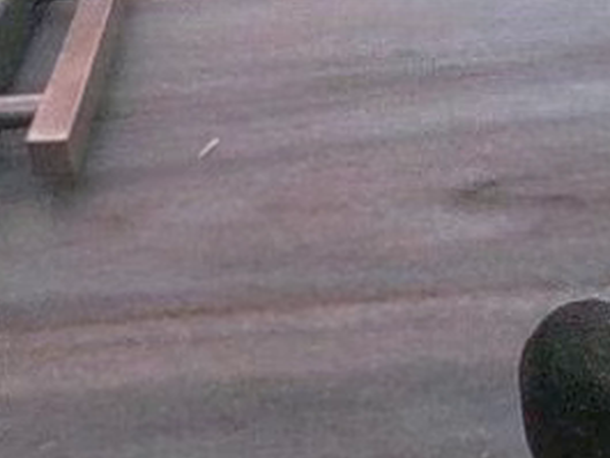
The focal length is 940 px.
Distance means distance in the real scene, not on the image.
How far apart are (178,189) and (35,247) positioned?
0.038m

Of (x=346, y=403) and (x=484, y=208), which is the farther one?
(x=484, y=208)

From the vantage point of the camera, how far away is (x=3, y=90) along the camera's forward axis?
0.270 meters

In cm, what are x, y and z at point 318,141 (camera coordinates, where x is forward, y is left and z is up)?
(24.9, -0.3, 2.2)

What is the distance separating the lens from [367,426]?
170mm

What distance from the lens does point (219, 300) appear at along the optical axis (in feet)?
0.650

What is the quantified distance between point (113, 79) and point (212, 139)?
49 millimetres

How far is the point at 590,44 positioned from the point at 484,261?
0.108 m

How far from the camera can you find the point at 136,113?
0.263 meters

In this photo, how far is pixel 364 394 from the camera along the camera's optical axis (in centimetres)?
17.6

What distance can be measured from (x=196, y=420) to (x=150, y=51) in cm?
15.4

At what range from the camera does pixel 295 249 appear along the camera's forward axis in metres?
0.212

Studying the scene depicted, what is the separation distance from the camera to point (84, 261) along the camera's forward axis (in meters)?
0.210

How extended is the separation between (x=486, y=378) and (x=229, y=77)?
0.444 feet

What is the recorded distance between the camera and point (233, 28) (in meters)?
0.305

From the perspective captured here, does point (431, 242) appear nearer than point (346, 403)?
No

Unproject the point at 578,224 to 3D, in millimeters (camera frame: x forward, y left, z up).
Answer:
(217, -60, 1)

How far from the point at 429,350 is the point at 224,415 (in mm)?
42

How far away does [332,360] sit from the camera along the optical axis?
0.184 meters

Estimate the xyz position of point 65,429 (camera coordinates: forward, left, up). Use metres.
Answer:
(0.170, 0.044, -0.037)
